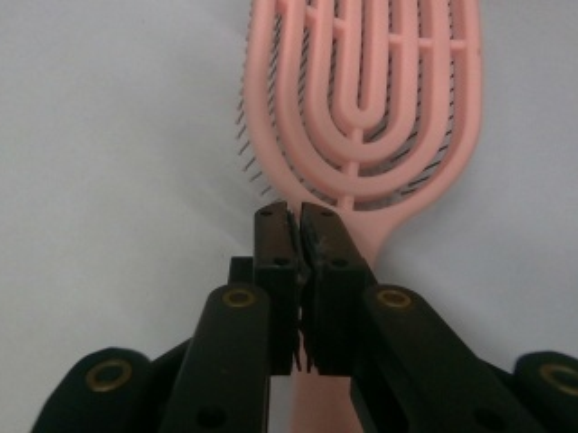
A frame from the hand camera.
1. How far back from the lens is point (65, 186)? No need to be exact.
13 centimetres.
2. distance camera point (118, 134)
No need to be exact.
14 centimetres.
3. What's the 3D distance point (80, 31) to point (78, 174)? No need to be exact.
6 centimetres.
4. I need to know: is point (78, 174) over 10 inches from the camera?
No.
